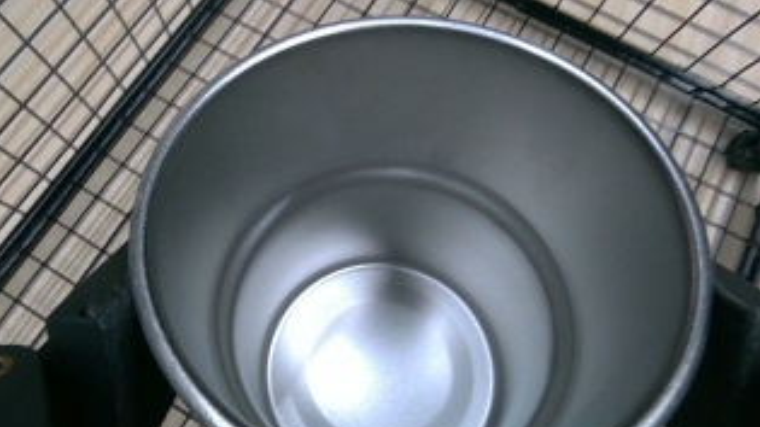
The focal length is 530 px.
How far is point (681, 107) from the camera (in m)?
0.189
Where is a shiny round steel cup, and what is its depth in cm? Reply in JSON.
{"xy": [418, 252], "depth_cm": 12.5}
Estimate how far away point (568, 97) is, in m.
0.080
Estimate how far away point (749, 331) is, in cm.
6.2
